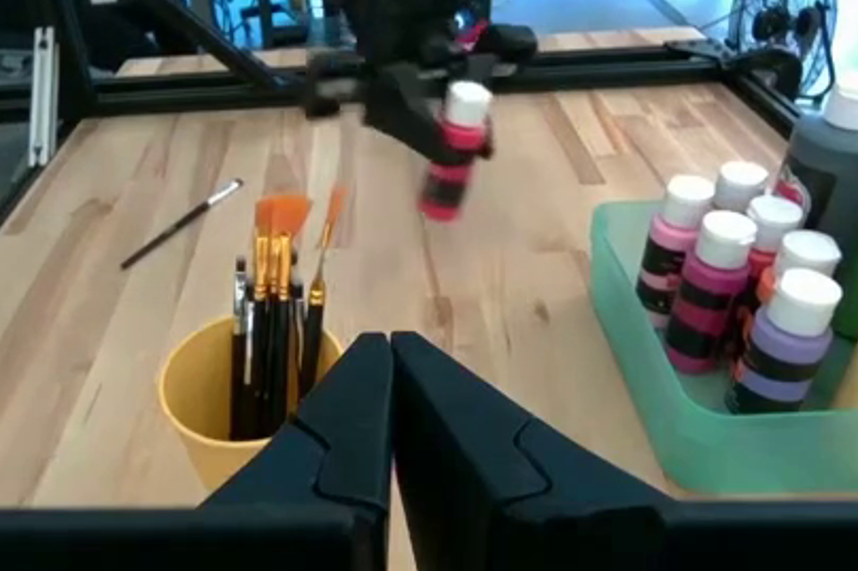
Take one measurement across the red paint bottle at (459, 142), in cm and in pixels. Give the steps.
Actual size ≈ 10.0 cm
Endpoints: (440, 220), (474, 84)
Size in pixels = √((474 - 440)² + (220 - 84)²) = 140 px
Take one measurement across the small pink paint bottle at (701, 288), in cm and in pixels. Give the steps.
Actual size ≈ 2.9 cm
Endpoints: (682, 281), (733, 301)
Size in pixels = √((733 - 682)² + (301 - 281)²) = 55 px
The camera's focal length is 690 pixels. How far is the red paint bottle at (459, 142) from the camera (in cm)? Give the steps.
Distance from the camera = focal length × actual size / size in pixels = 690 × 10.0 / 140 = 49.3 cm
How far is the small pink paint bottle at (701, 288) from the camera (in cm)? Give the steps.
Distance from the camera = focal length × actual size / size in pixels = 690 × 2.9 / 55 = 36.4 cm
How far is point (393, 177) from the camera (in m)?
0.635
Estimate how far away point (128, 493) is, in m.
0.373
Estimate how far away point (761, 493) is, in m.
0.341
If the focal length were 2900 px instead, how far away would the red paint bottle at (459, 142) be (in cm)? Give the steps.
Distance from the camera = focal length × actual size / size in pixels = 2900 × 10.0 / 140 = 207.1 cm
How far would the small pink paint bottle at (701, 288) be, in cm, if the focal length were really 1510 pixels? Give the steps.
Distance from the camera = focal length × actual size / size in pixels = 1510 × 2.9 / 55 = 79.6 cm
